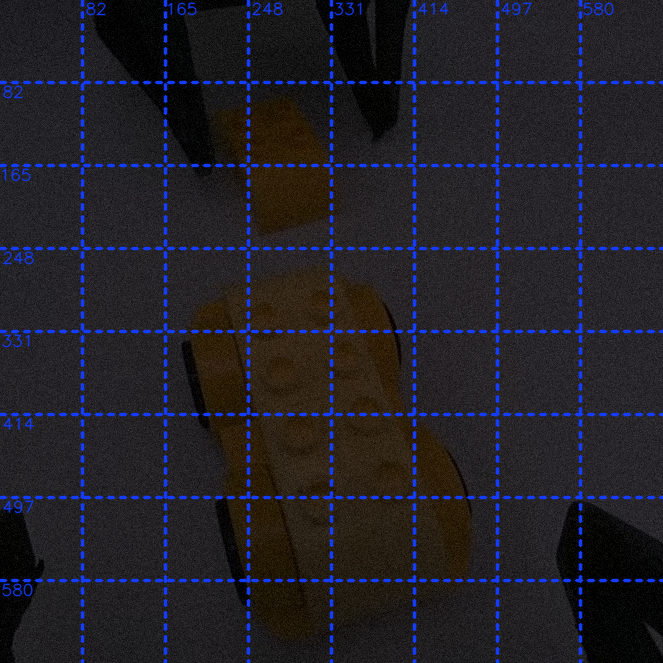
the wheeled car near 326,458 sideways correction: 0.7 cm right.
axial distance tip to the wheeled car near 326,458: 2.9 cm.
